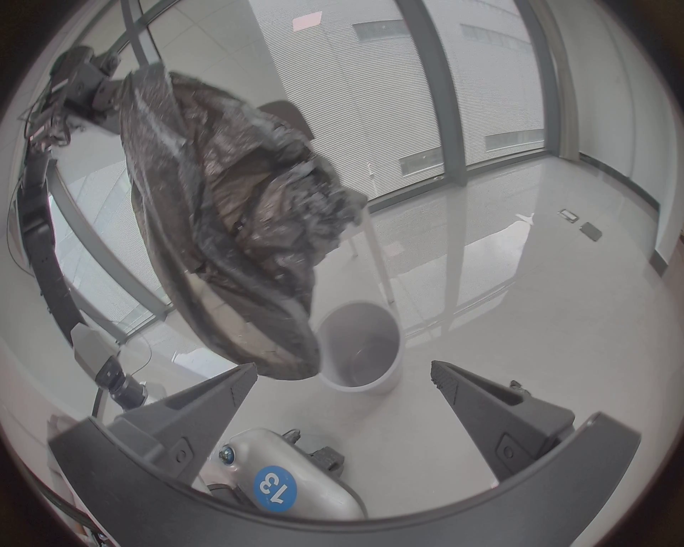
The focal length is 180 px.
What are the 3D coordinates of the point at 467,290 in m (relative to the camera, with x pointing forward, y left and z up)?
(0.616, -0.480, -0.059)

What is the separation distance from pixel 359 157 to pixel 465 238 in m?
0.802

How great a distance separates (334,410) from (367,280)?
546mm

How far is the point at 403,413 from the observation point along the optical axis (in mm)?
436

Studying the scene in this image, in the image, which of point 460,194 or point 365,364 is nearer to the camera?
point 365,364

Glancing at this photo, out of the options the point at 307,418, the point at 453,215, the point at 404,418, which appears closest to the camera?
the point at 404,418

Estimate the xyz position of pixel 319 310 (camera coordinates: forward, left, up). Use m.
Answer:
(0.828, 0.099, -0.161)

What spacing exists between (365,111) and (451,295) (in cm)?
112.0

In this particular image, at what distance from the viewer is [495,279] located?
0.591 meters

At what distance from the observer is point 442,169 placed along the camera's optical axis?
1.167 metres

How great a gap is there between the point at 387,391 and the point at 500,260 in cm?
69.4

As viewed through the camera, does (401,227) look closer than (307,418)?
No

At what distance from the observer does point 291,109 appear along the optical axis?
1.660 feet

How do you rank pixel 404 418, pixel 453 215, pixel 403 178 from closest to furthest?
1. pixel 404 418
2. pixel 453 215
3. pixel 403 178

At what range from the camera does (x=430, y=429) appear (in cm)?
37.8

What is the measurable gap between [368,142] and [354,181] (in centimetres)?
27.0

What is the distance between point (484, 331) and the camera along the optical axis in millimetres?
494

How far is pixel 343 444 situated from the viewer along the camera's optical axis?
16.70 inches

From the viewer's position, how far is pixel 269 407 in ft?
1.898

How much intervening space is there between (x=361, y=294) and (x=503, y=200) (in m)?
1.063

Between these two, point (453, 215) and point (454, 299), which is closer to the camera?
point (454, 299)

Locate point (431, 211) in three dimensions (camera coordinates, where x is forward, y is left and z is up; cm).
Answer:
(103.2, -55.3, 38.7)

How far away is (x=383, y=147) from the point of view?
3.400 ft
